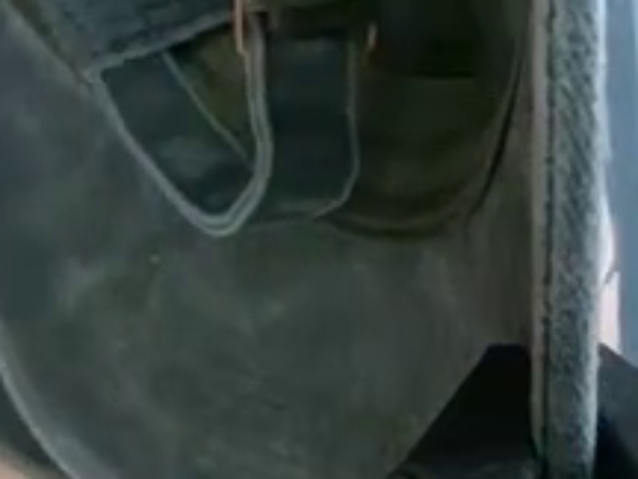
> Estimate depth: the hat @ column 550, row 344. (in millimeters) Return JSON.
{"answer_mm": 81}
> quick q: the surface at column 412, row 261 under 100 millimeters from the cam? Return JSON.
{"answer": false}
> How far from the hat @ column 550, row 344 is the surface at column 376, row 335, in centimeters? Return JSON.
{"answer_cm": 8.6}
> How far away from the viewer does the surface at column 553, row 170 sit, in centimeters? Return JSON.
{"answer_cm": 8.0}
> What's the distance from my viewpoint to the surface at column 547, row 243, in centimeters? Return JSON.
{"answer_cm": 8.1}
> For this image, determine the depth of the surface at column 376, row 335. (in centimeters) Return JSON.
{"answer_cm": 16.6}
